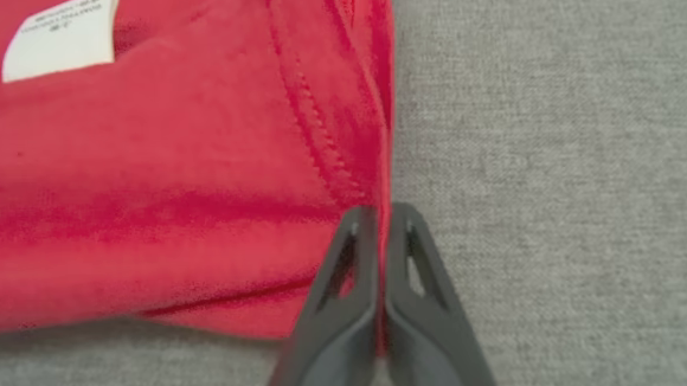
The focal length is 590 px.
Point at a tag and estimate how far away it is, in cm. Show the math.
Position in the image: (61, 42)
Edge pixels: (9, 42), (113, 22)
Apparent size = sqrt((113 - 9)^2 + (42 - 22)^2) = 106 px
Actual size ≈ 2.8 cm
Distance from the camera = focal length * actual size / apparent size = 590 * 2.8 / 106 = 15.6 cm
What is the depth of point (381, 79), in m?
0.14
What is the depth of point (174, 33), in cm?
14.3
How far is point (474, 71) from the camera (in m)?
0.15
